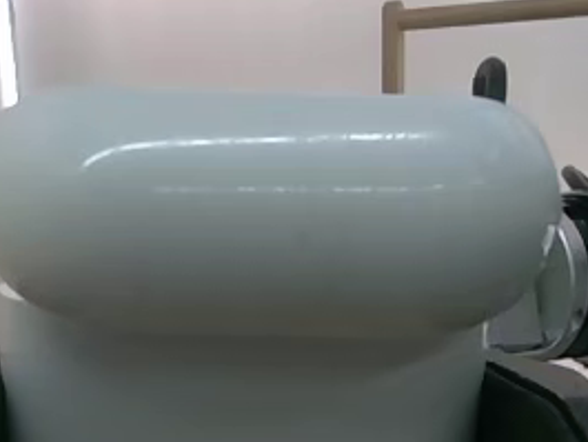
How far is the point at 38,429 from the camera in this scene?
3.33 inches

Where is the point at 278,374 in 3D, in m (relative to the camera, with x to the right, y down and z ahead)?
(-0.002, 0.015, 0.085)

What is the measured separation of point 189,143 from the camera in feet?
0.243

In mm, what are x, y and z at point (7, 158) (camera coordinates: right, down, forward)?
(-24, -5, 73)

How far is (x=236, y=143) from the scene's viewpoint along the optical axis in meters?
0.075

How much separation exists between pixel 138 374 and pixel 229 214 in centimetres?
2.1

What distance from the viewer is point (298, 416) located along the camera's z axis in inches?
3.39

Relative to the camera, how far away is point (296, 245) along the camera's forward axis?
7.4 centimetres

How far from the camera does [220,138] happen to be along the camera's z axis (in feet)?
0.245

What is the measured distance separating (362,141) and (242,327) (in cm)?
1.9

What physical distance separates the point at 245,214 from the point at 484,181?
0.79 inches

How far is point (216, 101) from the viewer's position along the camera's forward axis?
78 mm

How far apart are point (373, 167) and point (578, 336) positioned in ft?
0.892

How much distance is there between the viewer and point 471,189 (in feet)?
0.250

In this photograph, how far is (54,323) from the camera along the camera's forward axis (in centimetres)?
8.1

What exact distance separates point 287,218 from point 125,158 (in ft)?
0.047

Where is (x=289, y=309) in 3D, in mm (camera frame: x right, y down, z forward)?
(0, 8, 77)
